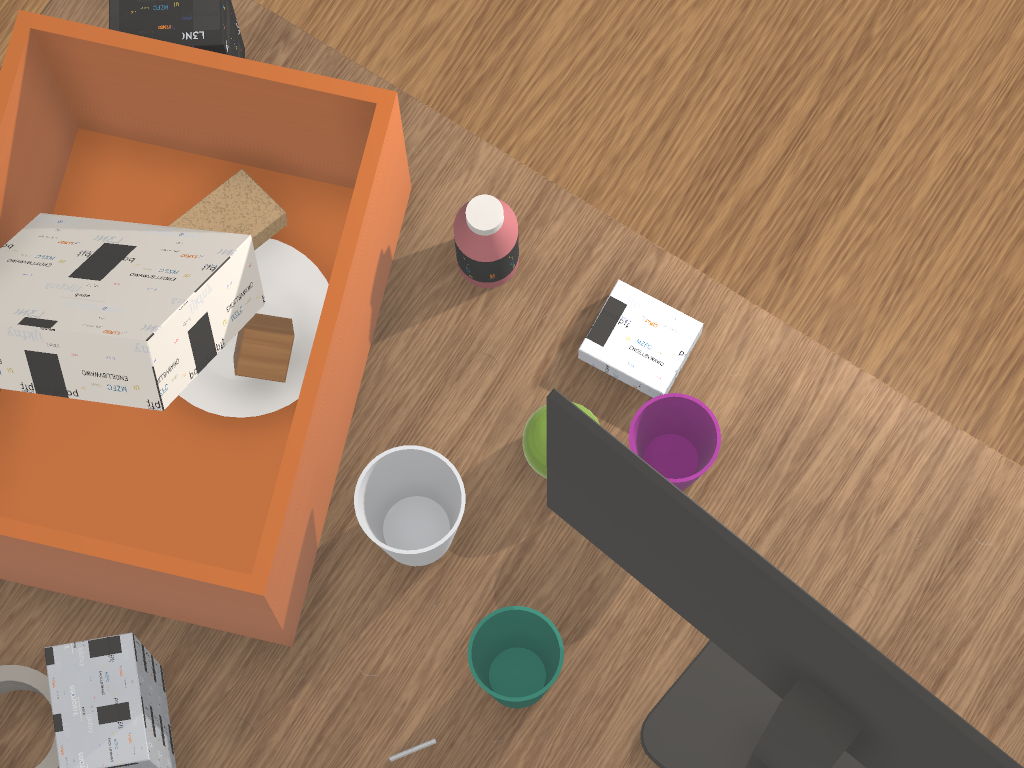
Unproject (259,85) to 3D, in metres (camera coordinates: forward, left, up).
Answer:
(2.069, 0.194, 0.230)

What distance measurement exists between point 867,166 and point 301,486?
142.1 cm

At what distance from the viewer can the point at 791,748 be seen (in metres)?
1.98

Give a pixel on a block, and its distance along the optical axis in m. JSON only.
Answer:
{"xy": [264, 348], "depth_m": 2.163}

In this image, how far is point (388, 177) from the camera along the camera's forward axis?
2.11 m

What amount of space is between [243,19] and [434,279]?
0.940ft

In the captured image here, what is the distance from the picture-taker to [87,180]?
226.3 cm

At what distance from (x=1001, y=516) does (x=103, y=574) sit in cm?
72.2

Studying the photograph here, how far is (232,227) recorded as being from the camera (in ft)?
7.24

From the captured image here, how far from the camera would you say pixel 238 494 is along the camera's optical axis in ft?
7.18

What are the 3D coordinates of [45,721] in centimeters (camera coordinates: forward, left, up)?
(214.6, 37.2, -26.9)

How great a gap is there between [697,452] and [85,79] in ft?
1.89

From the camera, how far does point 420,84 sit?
10.813ft

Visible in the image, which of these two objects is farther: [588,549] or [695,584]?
[588,549]

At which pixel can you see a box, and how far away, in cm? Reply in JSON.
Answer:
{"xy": [640, 340], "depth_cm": 219.4}

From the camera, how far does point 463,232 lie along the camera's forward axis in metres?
2.15

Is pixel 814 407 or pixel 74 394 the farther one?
pixel 814 407

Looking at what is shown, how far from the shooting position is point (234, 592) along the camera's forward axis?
1964 millimetres
